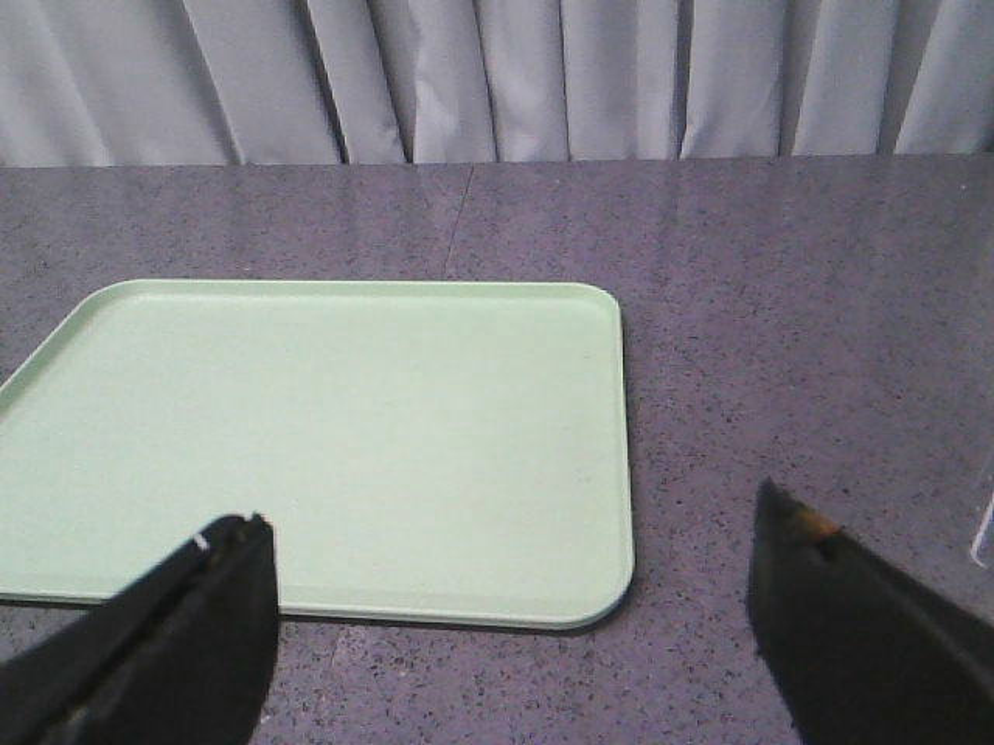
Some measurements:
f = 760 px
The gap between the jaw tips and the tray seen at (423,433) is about 12 in.
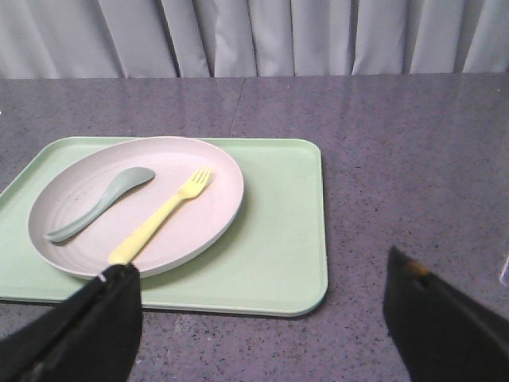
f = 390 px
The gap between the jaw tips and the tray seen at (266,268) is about 10 in.
